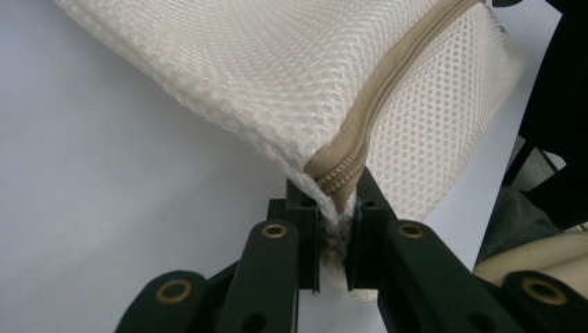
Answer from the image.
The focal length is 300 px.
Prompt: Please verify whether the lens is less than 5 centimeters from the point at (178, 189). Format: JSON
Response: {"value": false}

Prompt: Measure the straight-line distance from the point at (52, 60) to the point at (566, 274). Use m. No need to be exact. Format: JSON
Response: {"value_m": 0.33}

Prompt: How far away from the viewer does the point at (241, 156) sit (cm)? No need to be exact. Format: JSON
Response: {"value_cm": 11}

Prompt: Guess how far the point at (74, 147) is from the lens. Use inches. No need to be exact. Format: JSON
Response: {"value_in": 4}

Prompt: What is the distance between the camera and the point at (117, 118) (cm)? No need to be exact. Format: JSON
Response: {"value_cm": 11}

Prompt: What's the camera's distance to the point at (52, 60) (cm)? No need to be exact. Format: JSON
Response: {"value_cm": 11}

